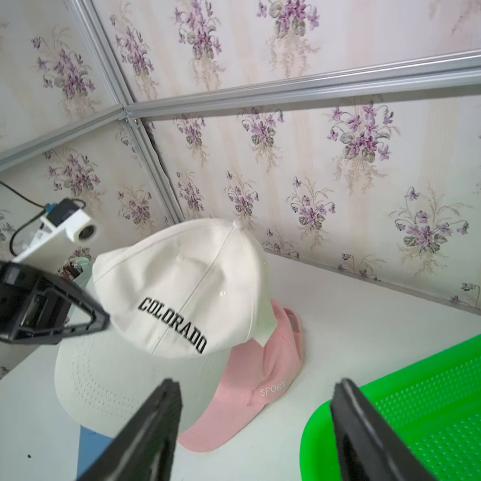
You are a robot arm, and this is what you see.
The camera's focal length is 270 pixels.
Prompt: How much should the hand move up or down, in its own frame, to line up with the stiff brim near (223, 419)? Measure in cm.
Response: 34.9 cm down

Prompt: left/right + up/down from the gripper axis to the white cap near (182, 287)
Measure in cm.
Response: 7.2 cm left, 7.8 cm down

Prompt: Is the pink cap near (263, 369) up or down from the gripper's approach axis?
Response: down

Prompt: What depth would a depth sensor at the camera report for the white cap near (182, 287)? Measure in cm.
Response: 27.7 cm

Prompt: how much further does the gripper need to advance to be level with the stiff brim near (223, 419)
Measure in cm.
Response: 20.5 cm

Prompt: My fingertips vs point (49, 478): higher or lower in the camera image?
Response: higher

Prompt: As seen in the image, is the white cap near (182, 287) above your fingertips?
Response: yes

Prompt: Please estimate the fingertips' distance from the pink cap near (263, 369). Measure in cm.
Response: 37.0 cm

